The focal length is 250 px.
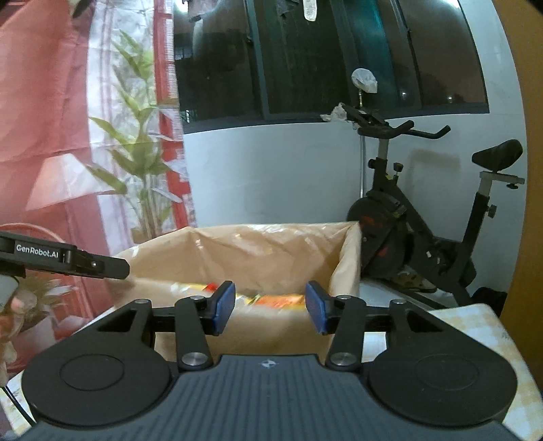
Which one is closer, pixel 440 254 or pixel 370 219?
pixel 440 254

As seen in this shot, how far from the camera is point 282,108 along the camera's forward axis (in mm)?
1428

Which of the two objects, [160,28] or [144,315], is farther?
[160,28]

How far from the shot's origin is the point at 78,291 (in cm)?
51.1

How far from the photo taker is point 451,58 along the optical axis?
2.837 ft

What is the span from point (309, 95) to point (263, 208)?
0.82m

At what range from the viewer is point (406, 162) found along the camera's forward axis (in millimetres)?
1299

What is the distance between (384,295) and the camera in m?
1.30

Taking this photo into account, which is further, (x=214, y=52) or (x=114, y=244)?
(x=214, y=52)

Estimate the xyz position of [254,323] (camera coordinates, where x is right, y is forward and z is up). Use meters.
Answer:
(-0.010, 0.151, -0.061)

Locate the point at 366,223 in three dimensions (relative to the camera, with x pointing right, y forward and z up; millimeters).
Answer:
(541, 1352, 7)

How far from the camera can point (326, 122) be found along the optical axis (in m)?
1.45

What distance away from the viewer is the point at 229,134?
1.21 meters

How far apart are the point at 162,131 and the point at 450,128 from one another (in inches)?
51.00

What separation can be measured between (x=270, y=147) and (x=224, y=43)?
0.73m

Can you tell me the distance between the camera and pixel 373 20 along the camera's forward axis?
1290 mm

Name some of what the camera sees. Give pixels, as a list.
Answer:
- snacks [272,300]

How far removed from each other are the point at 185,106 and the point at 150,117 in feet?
1.86
